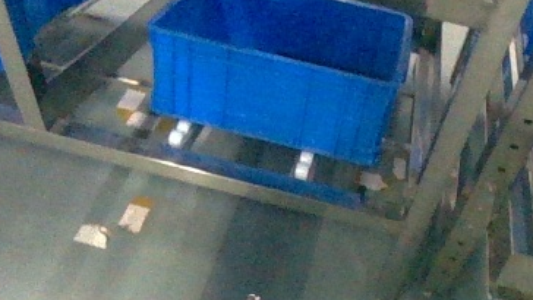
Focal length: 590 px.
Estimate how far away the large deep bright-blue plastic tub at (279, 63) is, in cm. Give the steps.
Actual size ≈ 40.8 cm
Edges: (149, 32), (396, 92)
Size in the image = √((396 − 149)² + (92 − 32)²) = 254 px
Distance from the camera = focal length × actual size / size in the image = 590 × 40.8 / 254 = 94.8 cm
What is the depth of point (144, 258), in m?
1.138
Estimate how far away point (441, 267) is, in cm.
106.8
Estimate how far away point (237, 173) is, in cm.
96.9
